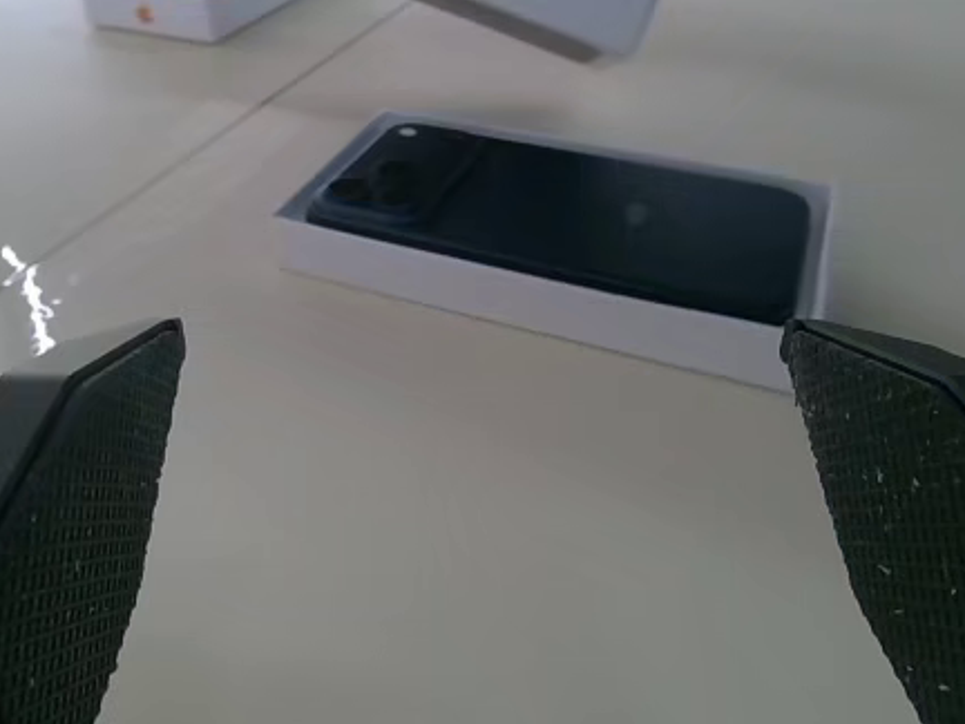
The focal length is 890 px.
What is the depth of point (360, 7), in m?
0.524
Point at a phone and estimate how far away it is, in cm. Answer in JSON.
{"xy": [733, 222], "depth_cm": 28.0}
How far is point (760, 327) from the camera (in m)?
0.238
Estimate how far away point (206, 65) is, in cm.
45.9
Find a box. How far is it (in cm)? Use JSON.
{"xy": [700, 340], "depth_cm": 24.8}
